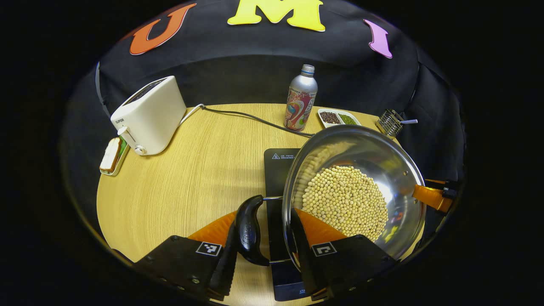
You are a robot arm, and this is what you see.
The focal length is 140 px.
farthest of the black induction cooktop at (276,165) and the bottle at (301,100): The bottle.
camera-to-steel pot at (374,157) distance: 19.9 cm.
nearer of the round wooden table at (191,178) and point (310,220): Point (310,220).
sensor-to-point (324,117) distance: 35.5 cm.
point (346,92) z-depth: 48.0 cm.
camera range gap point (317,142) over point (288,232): 6.3 cm.
